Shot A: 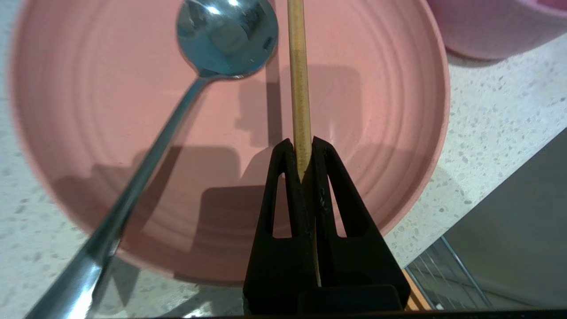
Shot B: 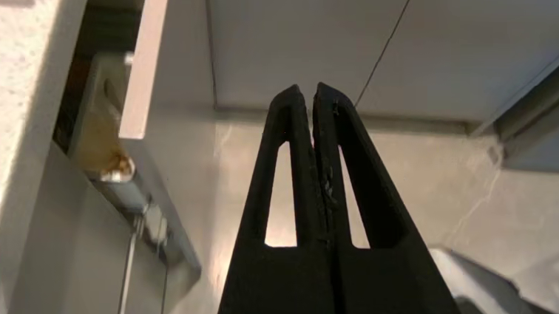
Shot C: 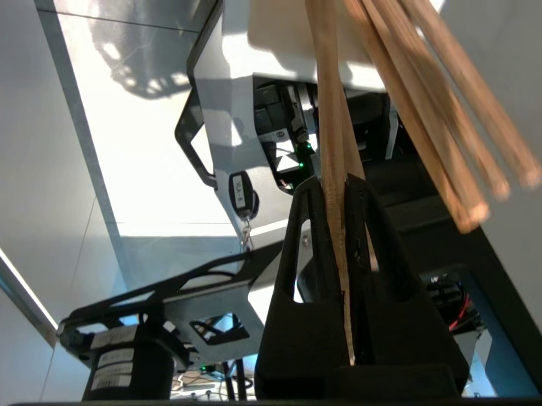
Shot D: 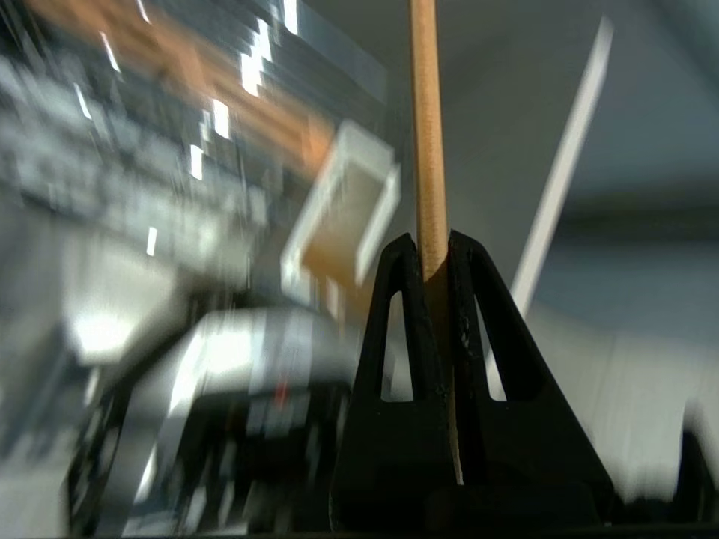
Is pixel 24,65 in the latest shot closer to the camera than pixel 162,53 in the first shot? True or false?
False
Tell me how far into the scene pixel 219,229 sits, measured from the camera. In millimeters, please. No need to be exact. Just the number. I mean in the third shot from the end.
1082
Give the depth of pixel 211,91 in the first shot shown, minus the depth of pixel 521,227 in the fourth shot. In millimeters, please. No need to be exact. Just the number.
-178
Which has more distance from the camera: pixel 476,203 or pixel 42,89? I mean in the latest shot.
pixel 42,89
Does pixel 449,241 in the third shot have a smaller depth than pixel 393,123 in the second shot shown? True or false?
True
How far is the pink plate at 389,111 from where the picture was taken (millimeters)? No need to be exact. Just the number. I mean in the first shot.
165
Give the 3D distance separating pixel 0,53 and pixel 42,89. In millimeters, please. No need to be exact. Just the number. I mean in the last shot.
38
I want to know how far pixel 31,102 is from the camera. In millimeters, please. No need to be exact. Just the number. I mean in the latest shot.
484
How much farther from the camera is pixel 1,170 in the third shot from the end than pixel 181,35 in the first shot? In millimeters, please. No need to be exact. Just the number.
98
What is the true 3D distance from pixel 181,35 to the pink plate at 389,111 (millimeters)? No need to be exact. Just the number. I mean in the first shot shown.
125
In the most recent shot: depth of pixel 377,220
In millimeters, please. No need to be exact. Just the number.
515
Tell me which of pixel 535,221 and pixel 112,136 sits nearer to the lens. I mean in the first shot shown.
pixel 112,136
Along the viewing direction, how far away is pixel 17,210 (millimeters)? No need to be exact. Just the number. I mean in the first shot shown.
141
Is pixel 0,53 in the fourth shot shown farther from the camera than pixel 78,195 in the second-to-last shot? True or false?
False
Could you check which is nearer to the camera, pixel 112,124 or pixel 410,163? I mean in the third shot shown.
pixel 410,163
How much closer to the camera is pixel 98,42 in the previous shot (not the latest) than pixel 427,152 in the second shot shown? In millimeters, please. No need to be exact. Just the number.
471
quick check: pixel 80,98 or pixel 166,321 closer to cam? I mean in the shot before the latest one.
pixel 166,321
